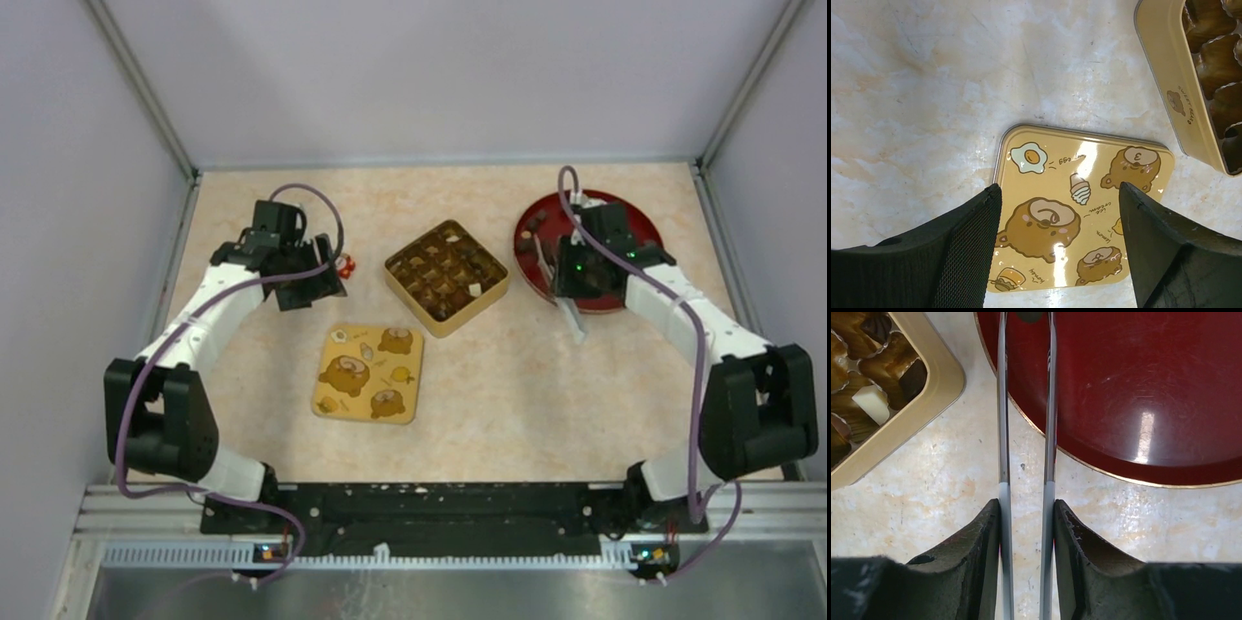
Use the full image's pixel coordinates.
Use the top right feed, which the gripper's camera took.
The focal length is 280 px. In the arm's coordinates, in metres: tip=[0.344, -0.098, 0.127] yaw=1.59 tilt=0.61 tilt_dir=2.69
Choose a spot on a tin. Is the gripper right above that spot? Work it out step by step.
Tin: pixel (1169, 83)
Going straight down, the gripper lands at: (1025, 140)
Gap right in the image ≈ 0.129 m
Gap up in the image ≈ 0.047 m
Image right, in the arm's axes = (cos(yaw), sin(yaw)) = (cos(1.59), sin(1.59)) = (-0.019, 1.000)
Image up, in the arm's axes = (-sin(yaw), cos(yaw)) = (-1.000, -0.019)
Move = gap right × image right + gap up × image up = 0.129 × (-0.019, 1.000) + 0.047 × (-1.000, -0.019) = (-0.049, 0.128) m
Target = tip + move = (0.344, -0.098) + (-0.049, 0.128) = (0.295, 0.030) m
Length of the move = √((-0.049)² + 0.128²) = 0.137 m
Lined up (within 0.02 m)? 0.137 ≥ 0.02, so no
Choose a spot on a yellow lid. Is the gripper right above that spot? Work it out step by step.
Yellow lid: pixel (1085, 205)
Going straight down, the gripper lands at: (1025, 140)
Gap right in the image ≈ 0.060 m
Gap up in the image ≈ -0.075 m
Image right, in the arm's axes = (cos(yaw), sin(yaw)) = (cos(1.59), sin(1.59)) = (-0.019, 1.000)
Image up, in the arm's axes = (-sin(yaw), cos(yaw)) = (-1.000, -0.019)
Move = gap right × image right + gap up × image up = 0.060 × (-0.019, 1.000) + (-0.075) × (-1.000, -0.019) = (0.074, 0.061) m
Target = tip + move = (0.344, -0.098) + (0.074, 0.061) = (0.418, -0.037) m
Length of the move = √(0.074² + 0.061²) = 0.096 m
Lined up (within 0.02 m)? 0.096 ≥ 0.02, so no
